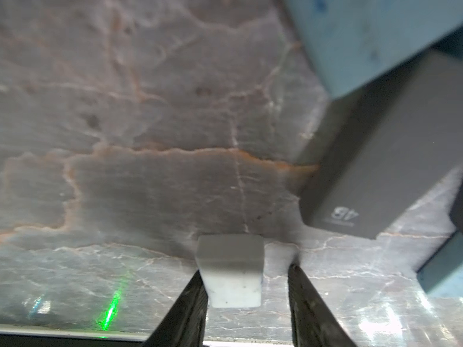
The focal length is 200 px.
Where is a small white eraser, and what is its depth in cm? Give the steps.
Position in the image: (230, 256)
Endpoints: (199, 271), (263, 271)
Apparent span = 263 - 199 = 64 px
Real span ~ 2.4 cm
Depth = focal length * real span / apparent span = 200 * 2.4 / 64 = 7.5 cm
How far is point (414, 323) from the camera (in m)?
0.143
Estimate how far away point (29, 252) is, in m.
0.086
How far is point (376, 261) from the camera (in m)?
0.088
